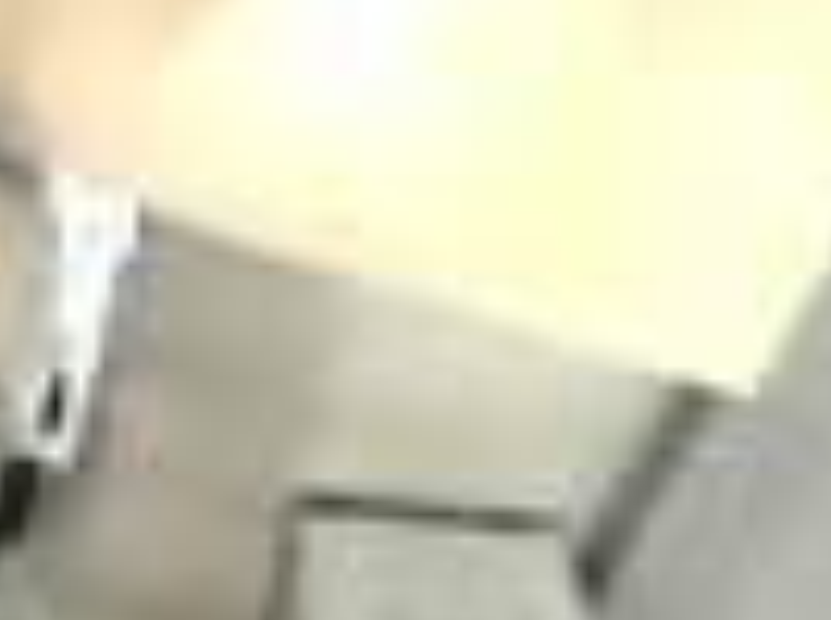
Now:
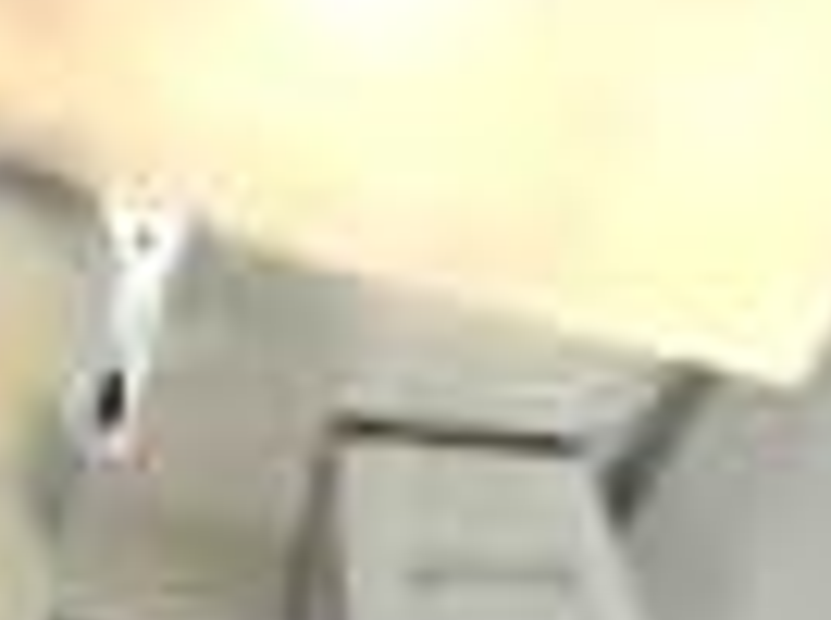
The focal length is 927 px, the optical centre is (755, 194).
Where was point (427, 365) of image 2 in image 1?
[398, 440]
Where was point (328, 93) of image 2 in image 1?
[289, 86]
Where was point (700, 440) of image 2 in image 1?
[674, 510]
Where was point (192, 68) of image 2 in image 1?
[159, 58]
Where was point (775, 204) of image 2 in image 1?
[726, 213]
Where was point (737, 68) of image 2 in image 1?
[685, 73]
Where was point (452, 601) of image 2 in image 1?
out of view
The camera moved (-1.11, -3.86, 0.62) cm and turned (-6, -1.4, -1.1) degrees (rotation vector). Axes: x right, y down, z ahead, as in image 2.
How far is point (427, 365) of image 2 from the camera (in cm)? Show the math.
Same point in image 1: (398, 440)
Lens distortion: too large to triangulate
Depth by eye ≈ 127.1 cm
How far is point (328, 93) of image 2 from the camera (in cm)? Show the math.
Same point in image 1: (289, 86)
Lens distortion: too large to triangulate
Depth by eye ≈ 29.7 cm
